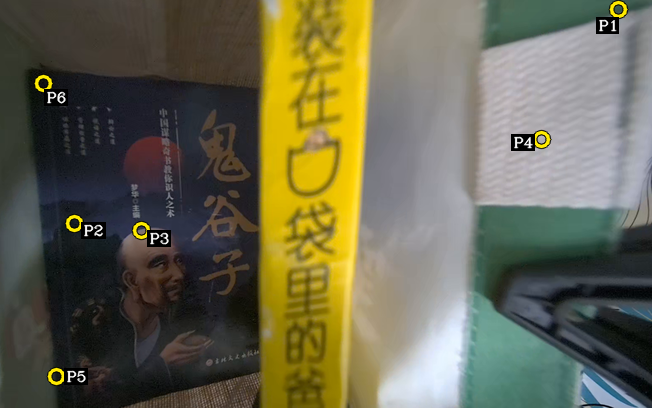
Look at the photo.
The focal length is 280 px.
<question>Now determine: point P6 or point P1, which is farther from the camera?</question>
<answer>Point P6 is the more distant one.</answer>
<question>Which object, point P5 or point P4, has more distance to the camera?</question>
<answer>Point P5 is further.</answer>
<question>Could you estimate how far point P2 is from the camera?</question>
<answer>The depth is 15.9 cm.</answer>
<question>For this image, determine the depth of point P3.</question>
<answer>Estimated at 17.7 cm.</answer>
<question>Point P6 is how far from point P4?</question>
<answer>About 22.8 cm.</answer>
